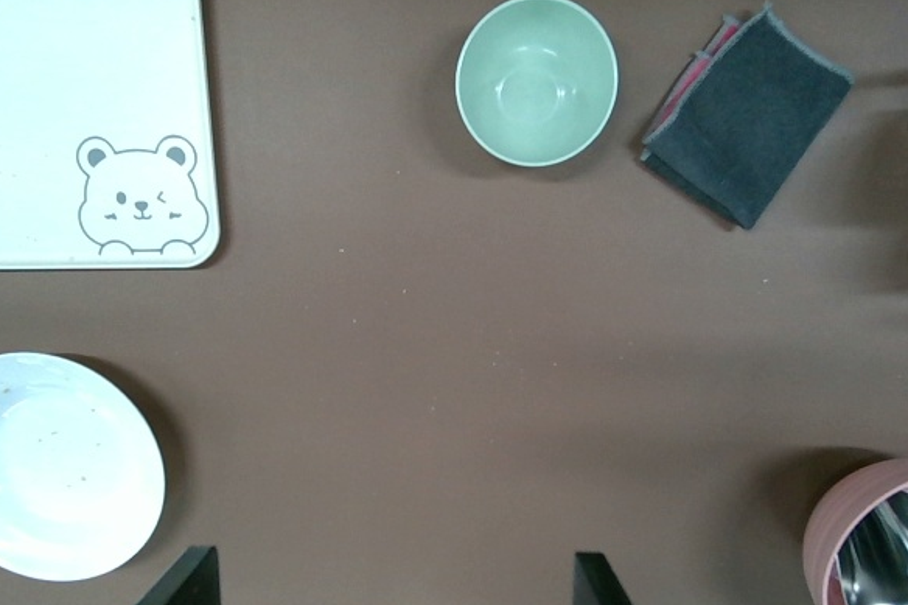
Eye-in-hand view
Q1. How far in front of the tool tip does the green bowl at (535, 83) sit along the gripper's axis, ignoring sideways offset (cm)?
A1. approx. 34.9 cm

Q2. My fingers vs the green bowl at (535, 83): how far apart, left to right (cm)?
A2. right: 9.1 cm

